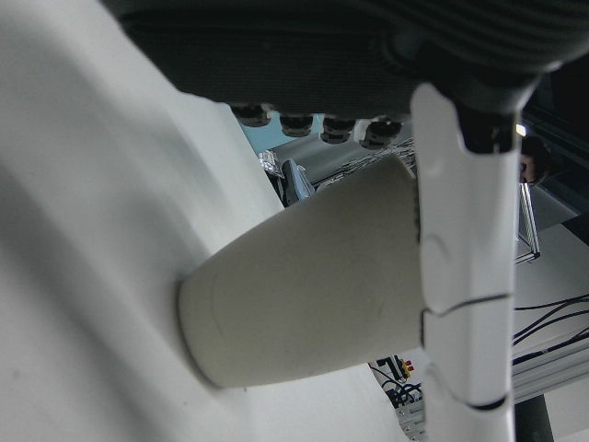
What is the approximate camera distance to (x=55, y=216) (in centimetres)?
13.0

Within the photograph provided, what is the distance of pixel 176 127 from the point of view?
276mm

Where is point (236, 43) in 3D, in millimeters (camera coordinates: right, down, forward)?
(-11, -32, 78)

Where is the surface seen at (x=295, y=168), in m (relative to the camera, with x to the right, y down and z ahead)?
(0.000, -0.102, 0.852)

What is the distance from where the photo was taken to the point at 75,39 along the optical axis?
0.632ft

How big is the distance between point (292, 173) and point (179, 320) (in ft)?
2.085

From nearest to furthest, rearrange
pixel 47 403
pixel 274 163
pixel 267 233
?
pixel 47 403
pixel 267 233
pixel 274 163

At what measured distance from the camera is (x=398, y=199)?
14.3 centimetres

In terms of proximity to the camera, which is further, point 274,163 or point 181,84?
point 274,163

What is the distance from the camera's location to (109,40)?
0.762 feet

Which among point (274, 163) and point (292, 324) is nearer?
point (292, 324)

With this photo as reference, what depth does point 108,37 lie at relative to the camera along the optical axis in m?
0.232

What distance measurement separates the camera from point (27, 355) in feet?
0.330

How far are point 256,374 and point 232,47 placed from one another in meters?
0.126

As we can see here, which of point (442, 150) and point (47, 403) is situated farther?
point (47, 403)

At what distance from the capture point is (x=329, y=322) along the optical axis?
0.482 ft

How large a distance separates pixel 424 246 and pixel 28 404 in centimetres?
9.4

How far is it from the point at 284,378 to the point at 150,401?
5.1 cm

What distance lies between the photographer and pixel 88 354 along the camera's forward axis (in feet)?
0.393

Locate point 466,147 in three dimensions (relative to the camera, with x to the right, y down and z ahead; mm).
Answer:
(29, -12, 73)

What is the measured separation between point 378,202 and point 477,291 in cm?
6.7

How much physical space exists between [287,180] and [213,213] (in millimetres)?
519

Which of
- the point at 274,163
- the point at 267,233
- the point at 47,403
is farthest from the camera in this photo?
the point at 274,163
